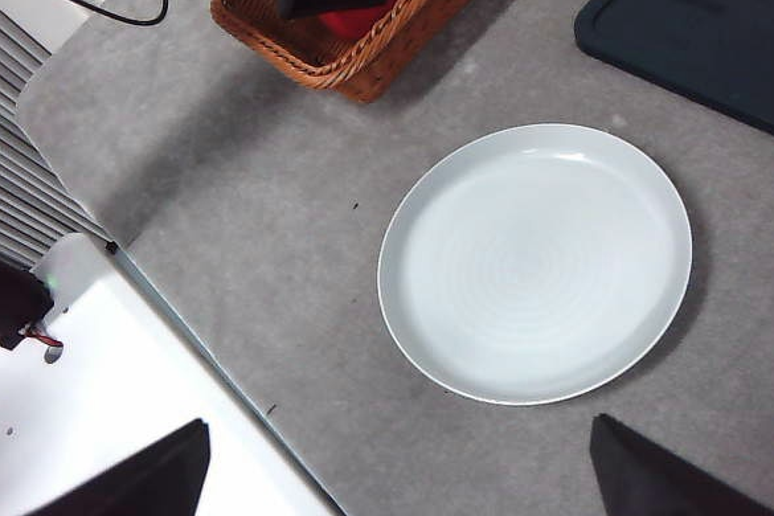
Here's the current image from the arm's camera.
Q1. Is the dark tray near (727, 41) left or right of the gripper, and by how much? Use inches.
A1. About 8.1 inches right, I think.

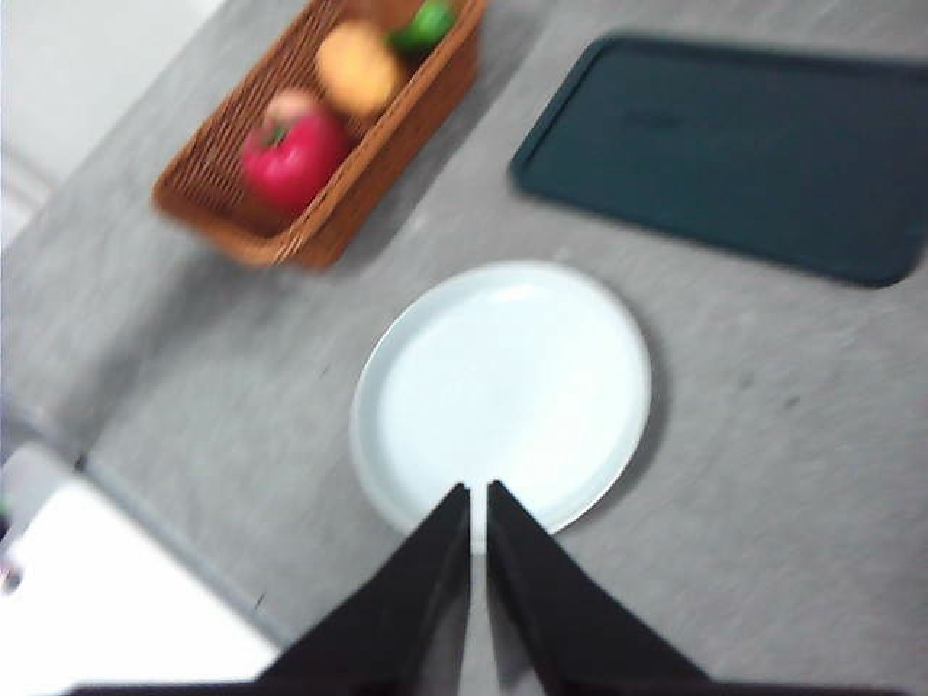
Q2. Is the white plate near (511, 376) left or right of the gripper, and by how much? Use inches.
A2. About 0.9 inches right, I think.

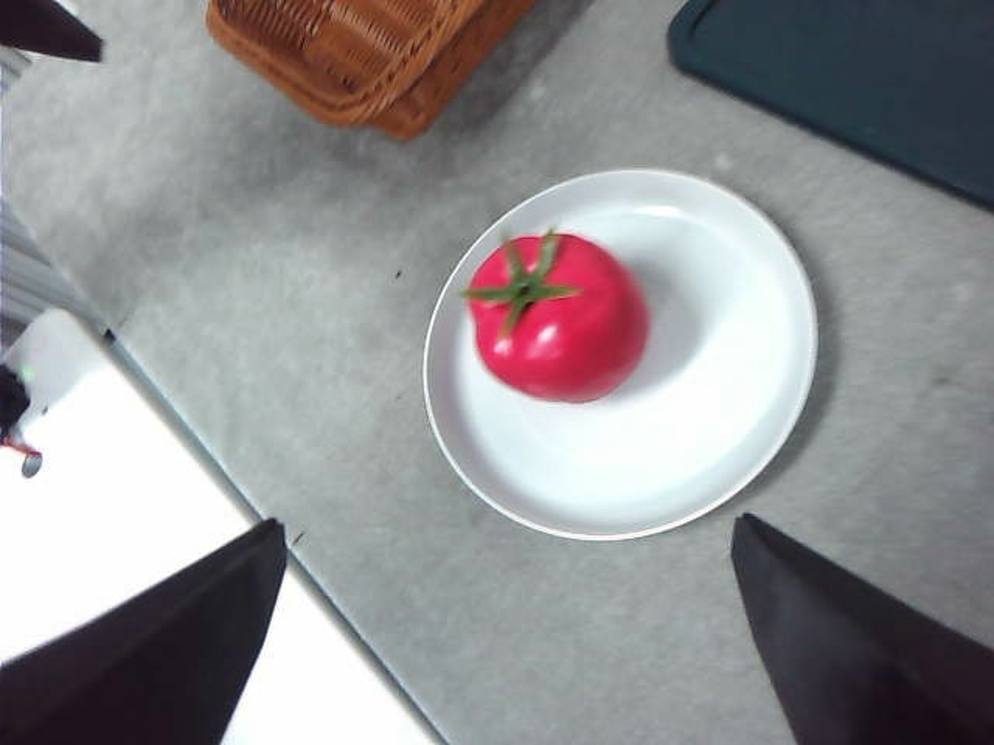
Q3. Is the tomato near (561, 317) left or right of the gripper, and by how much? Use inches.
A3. About 0.8 inches right, I think.

